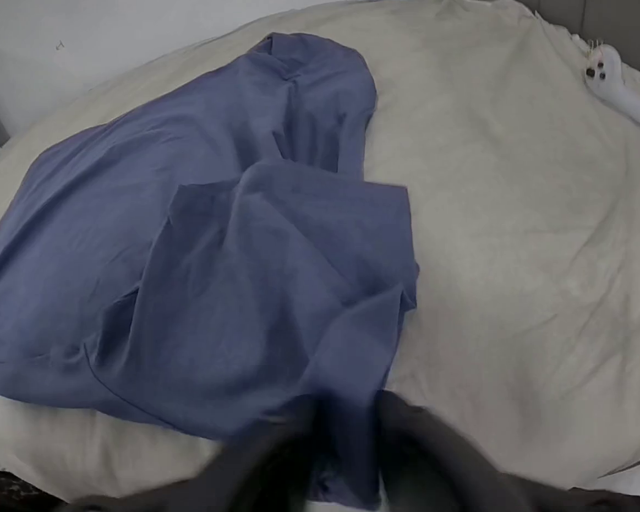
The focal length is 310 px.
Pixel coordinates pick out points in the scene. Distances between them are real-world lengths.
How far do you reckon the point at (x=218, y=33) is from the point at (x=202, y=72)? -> Somewhere around 26.4 inches.
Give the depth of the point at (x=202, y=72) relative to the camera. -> The depth is 18.9 inches.
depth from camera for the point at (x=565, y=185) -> Maybe 7.1 inches.
